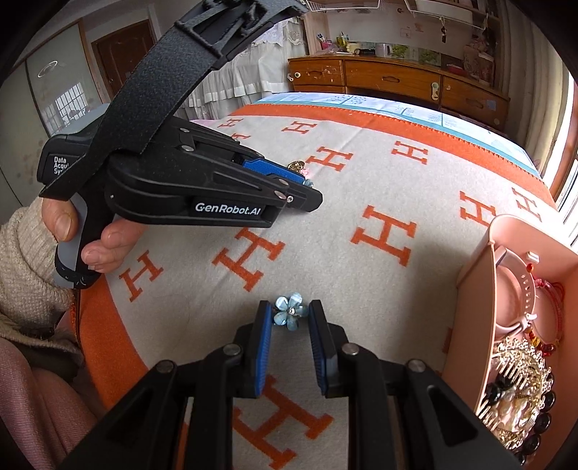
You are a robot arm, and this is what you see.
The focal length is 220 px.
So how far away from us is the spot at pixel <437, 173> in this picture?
~7.8 inches

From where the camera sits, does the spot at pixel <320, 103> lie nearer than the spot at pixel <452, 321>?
no

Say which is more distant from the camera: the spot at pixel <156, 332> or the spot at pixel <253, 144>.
the spot at pixel <253, 144>

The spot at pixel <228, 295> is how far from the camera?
~5.7 inches

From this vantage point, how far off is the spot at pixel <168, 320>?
~5.4 inches

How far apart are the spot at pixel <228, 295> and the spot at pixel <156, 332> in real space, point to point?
~2.6 inches

